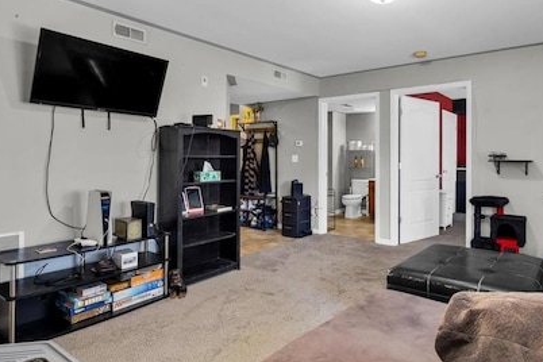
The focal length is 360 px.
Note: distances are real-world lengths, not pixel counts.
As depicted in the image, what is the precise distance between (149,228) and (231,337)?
1.24m

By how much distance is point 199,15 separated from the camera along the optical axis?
328 cm

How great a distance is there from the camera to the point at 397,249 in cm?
470

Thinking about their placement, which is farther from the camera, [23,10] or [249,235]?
[249,235]

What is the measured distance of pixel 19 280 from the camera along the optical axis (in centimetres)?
288

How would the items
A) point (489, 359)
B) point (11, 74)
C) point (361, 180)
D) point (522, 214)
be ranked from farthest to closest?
point (361, 180) → point (522, 214) → point (11, 74) → point (489, 359)

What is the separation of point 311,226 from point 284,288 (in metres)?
2.48

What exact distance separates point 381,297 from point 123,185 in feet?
8.51

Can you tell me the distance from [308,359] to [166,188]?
2650mm

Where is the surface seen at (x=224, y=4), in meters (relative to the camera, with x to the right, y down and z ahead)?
(-0.37, -1.49, 3.01)

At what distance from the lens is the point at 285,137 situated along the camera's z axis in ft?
20.5

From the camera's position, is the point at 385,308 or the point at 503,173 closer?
the point at 385,308

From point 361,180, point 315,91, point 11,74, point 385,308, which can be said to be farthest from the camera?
point 361,180

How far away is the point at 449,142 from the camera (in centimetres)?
608

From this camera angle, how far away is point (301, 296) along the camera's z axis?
3.23 meters

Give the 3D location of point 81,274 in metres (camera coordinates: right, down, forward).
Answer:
(-1.37, 0.68, 2.97)

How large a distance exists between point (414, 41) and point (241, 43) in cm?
194

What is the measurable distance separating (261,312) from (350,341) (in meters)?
1.60

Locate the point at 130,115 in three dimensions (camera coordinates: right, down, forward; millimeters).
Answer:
(-1274, -624, 3525)

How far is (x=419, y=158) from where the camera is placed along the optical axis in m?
5.02

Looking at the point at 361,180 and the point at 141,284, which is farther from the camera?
the point at 361,180

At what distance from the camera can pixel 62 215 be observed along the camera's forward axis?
3.18 metres

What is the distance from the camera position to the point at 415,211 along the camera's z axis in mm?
5054
